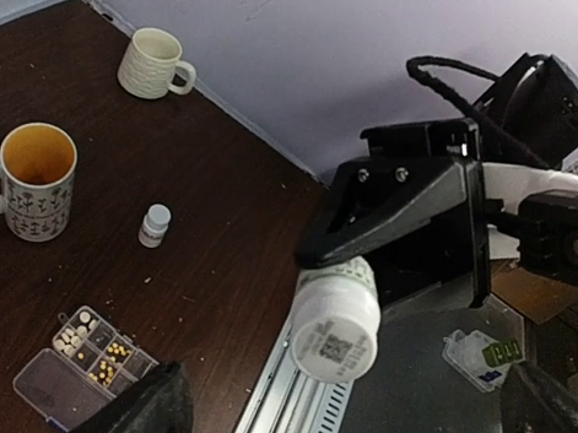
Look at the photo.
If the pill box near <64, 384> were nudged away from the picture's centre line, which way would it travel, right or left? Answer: left
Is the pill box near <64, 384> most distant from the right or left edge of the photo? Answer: right
